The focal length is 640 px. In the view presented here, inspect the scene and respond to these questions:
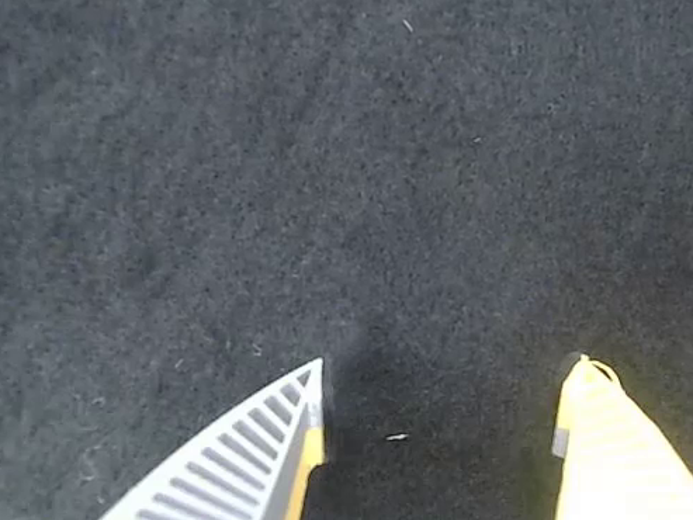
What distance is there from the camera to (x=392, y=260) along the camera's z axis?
0.477 ft

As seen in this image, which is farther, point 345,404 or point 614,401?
point 345,404

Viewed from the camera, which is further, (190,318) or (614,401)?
(190,318)

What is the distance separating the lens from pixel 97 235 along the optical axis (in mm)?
140

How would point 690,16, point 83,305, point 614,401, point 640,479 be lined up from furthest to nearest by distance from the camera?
point 690,16 > point 83,305 > point 614,401 > point 640,479

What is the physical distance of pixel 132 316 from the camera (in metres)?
0.139

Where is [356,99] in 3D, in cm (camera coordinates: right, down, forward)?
(0.2, -3.7, 14.9)

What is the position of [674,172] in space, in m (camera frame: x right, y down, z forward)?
(0.079, -0.021, 0.154)

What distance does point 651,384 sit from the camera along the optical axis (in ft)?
0.484

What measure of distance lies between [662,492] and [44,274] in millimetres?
123

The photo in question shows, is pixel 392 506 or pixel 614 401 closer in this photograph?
pixel 614 401

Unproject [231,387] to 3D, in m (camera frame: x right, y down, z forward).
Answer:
(-0.025, 0.028, 0.139)

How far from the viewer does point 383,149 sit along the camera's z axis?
148 millimetres

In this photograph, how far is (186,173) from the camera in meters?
0.144

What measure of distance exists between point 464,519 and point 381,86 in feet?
0.328

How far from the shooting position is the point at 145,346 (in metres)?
0.138

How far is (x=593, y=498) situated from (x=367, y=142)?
3.56 inches

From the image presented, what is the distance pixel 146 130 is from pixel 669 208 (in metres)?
0.123

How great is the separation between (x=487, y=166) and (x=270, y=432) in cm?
8.1

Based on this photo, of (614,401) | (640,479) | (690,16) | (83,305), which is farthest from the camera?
(690,16)

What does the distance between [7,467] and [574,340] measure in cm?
12.6

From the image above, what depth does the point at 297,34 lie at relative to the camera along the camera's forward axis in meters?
0.150

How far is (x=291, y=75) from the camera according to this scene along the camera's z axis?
149mm
